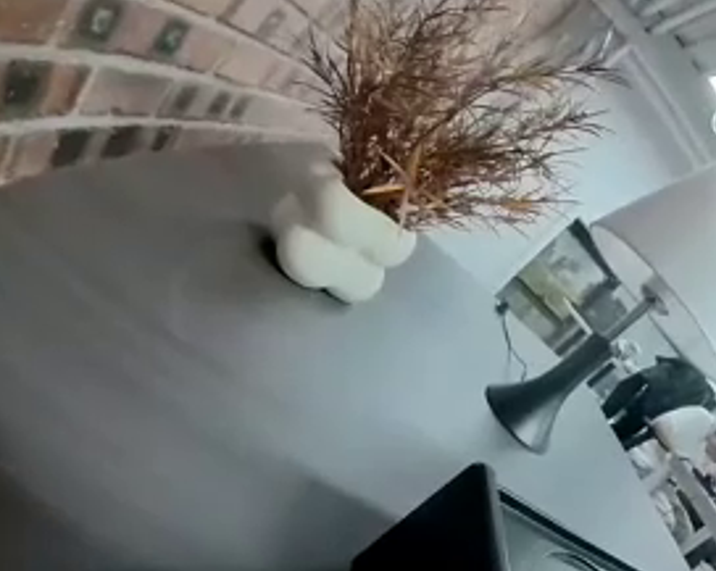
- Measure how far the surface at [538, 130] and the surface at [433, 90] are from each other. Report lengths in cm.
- 7.6 cm
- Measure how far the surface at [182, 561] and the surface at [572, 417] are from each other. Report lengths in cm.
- 59.0 cm
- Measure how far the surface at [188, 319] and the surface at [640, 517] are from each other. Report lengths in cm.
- 57.6 cm
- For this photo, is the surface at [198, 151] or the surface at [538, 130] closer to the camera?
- the surface at [538, 130]
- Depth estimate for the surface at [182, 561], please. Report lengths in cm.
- 12.6 cm
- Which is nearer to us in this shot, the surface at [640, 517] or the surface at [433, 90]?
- the surface at [433, 90]
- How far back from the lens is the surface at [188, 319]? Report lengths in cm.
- 23.1 cm
